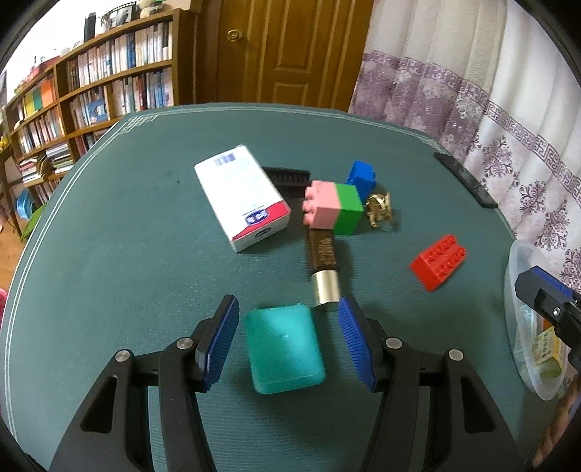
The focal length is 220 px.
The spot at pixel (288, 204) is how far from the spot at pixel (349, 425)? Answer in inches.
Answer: 7.3
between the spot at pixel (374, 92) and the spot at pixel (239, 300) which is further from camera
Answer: spot at pixel (374, 92)
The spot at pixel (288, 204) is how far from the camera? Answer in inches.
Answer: 8.1
